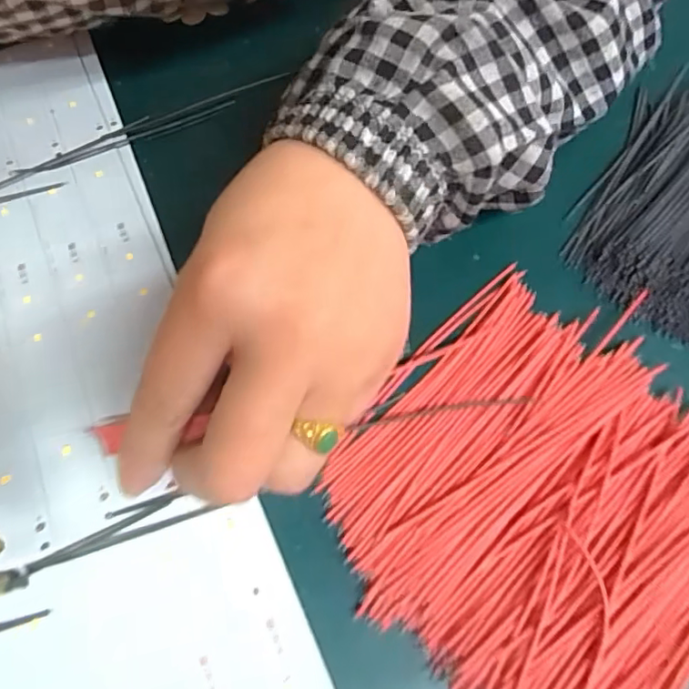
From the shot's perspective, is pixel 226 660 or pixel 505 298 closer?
pixel 226 660

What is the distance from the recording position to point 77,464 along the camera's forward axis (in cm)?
20.7

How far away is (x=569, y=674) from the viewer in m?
0.194

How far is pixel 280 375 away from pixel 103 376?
0.327ft

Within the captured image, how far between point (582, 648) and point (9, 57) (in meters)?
0.348

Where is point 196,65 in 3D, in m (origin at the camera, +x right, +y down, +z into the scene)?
(-0.082, -0.155, 0.276)

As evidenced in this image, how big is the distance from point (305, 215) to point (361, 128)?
0.040 m

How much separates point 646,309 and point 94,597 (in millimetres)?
232

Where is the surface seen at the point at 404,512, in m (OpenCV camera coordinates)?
(0.018, 0.054, 0.211)

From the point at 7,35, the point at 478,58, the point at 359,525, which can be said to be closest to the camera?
the point at 478,58

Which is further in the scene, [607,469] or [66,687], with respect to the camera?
[607,469]

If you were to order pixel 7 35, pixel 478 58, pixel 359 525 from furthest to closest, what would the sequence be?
pixel 7 35
pixel 359 525
pixel 478 58

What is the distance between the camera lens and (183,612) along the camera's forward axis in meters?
0.197

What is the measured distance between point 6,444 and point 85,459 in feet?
0.101

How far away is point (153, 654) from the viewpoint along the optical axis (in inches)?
7.60

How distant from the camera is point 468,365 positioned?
0.765 ft

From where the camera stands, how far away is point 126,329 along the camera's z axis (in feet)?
0.726

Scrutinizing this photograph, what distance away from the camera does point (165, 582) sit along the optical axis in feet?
0.649

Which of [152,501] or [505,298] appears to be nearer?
[152,501]

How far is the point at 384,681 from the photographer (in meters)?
0.200

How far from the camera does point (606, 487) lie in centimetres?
21.4

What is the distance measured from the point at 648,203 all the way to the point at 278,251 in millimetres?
182

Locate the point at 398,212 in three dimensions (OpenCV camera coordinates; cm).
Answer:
(1.6, -4.5, 18.1)
